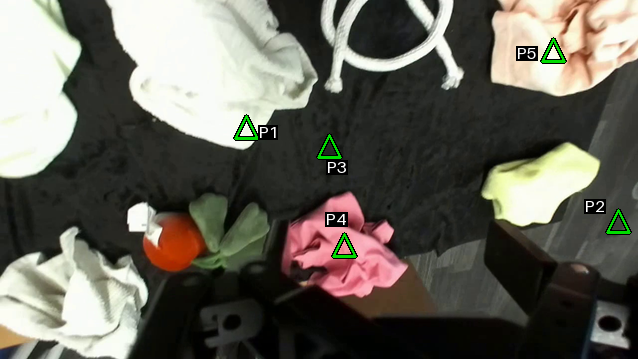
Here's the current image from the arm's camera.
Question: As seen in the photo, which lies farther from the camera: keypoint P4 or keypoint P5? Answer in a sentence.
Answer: The more distant is keypoint P4.

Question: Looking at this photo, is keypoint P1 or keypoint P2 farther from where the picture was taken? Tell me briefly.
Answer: Farther: keypoint P2

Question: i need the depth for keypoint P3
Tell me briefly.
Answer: Depth: 0.49 m.

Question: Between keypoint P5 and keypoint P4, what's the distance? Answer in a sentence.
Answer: They're about 0.35 m apart.

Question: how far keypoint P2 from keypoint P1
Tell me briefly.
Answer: ~2.24 m

